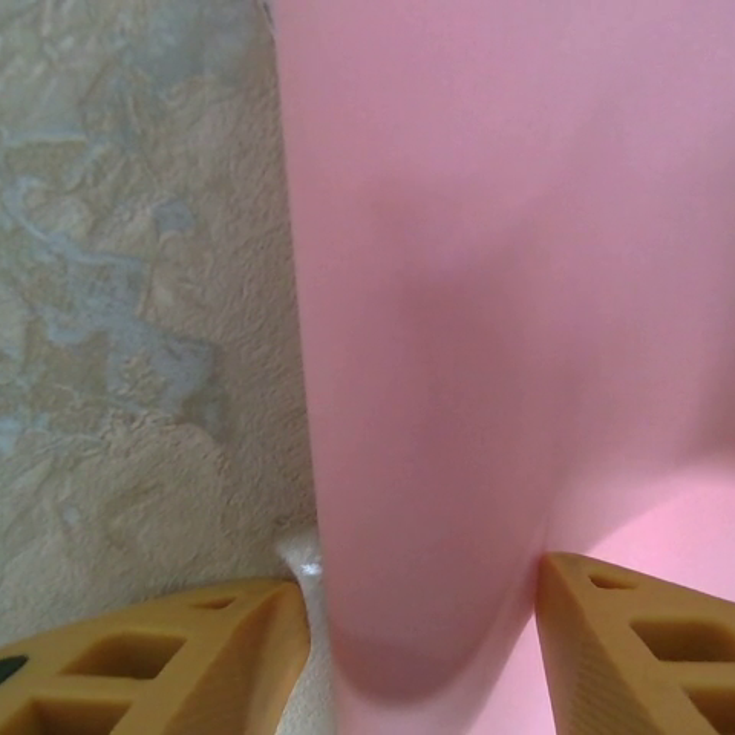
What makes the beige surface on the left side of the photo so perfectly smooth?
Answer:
The beige surface is not smooth; it has a visibly wrinkled, raised texture.
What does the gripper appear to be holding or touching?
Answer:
The right jaw appears to be touching a smooth pink sheet-like material.
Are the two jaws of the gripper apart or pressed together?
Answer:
The two jaws are apart, with a visible gap between them.
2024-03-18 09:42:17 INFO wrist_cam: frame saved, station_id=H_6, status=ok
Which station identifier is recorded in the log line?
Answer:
The recorded station identifier is H_6.
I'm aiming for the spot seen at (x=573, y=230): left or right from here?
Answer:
right
